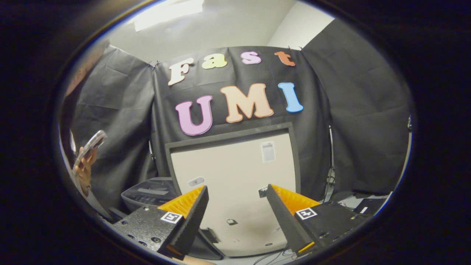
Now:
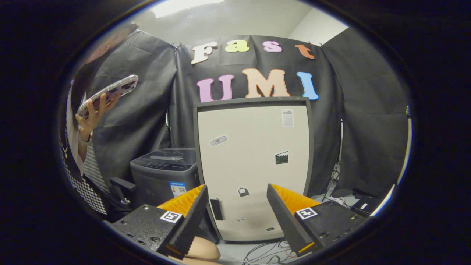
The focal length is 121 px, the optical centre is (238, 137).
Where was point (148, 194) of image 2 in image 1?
hidden
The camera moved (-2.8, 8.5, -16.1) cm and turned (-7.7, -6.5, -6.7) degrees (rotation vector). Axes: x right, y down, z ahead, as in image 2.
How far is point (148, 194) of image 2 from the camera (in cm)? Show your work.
Match in image 1: hidden, so can't triangulate
Depth by eye ≈ 37.6 cm
